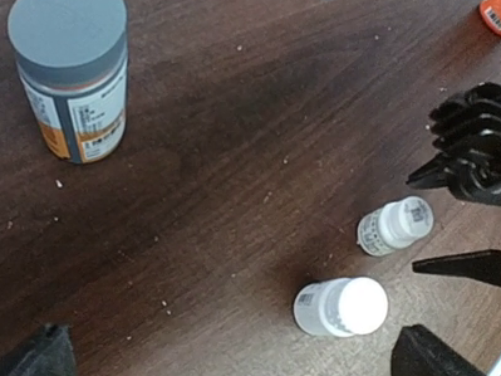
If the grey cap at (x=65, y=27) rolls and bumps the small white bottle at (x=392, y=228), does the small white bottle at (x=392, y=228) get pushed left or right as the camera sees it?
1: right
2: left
1
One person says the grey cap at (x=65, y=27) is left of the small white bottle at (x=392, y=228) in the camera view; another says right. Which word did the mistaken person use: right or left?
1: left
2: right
2
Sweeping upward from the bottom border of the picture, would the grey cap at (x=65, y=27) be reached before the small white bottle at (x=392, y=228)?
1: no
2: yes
1
